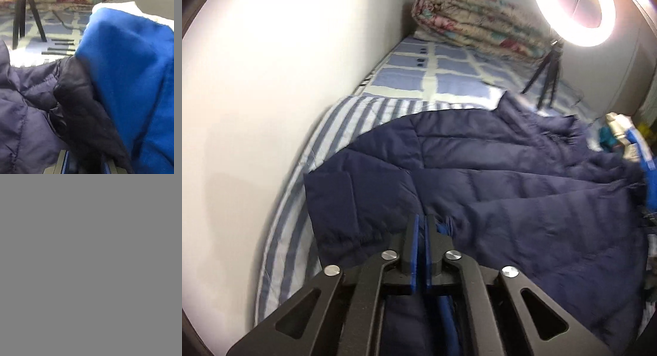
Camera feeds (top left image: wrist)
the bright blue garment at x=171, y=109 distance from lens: 0.115 m
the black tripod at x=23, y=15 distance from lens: 0.380 m
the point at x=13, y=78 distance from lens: 0.213 m
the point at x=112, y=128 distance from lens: 0.107 m
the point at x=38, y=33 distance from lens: 0.479 m
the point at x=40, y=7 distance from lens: 0.760 m
